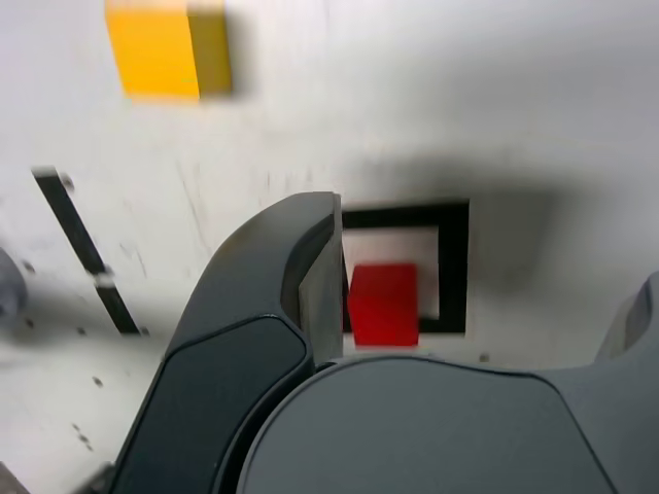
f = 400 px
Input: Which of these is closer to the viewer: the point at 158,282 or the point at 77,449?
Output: the point at 158,282
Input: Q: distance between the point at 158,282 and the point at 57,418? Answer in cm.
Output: about 26 centimetres
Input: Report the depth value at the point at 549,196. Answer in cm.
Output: about 23 centimetres
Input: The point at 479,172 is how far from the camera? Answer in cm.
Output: about 23 centimetres
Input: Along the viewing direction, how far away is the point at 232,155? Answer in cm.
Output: about 24 centimetres
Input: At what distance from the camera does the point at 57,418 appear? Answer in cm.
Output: about 43 centimetres
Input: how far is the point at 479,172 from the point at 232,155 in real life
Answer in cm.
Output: about 15 centimetres
